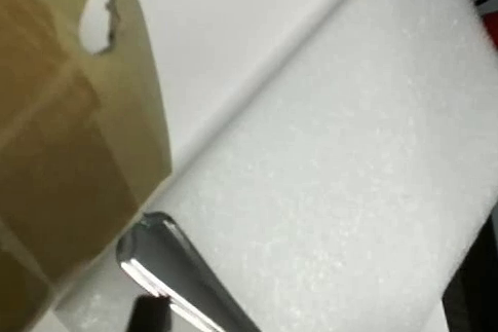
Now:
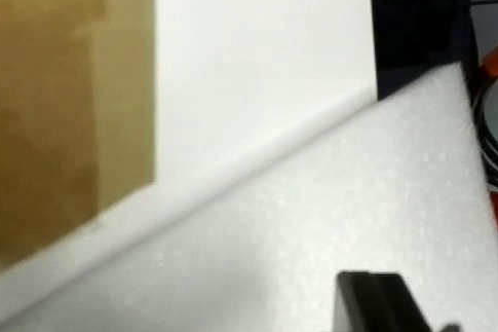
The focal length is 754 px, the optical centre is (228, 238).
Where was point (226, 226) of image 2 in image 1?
[222, 168]
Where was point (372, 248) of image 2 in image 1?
[361, 135]
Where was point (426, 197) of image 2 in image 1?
[416, 67]
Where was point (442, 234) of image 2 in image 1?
[437, 94]
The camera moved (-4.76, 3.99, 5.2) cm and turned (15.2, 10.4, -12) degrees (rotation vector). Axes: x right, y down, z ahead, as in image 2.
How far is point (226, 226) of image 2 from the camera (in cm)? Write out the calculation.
In image 1: (222, 168)
Lens distortion: small
With the camera's turn undone = (222, 168) rotated by (-15.2, -10.4, 12) degrees = (77, 355)
Shift in x = 77 − 226 = -149 px
Pixels from centre = 77 − 228 = -151 px
Depth = (focal length × move right − pixels from centre × move ahead) ÷ shift = (754 × (-4.76) − (-151) × 5.2) ÷ (-149) = (-3589.04 − (-785.2)) ÷ (-149) = -2803.84 ÷ (-149) = 18.8 cm
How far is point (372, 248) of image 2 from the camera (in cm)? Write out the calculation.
In image 1: (361, 135)
Lens distortion: small
With the camera's turn undone = (361, 135) rotated by (-15.2, -10.4, 12) degrees = (220, 351)
Shift in x = 220 − 372 = -152 px
Pixels from centre = 220 − 228 = -8 px
Depth = (focal length × move right − pixels from centre × move ahead) ÷ shift = (754 × (-4.76) − (-8) × 5.2) ÷ (-152) = (-3589.04 − (-41.6)) ÷ (-152) = -3547.44 ÷ (-152) = 23.3 cm
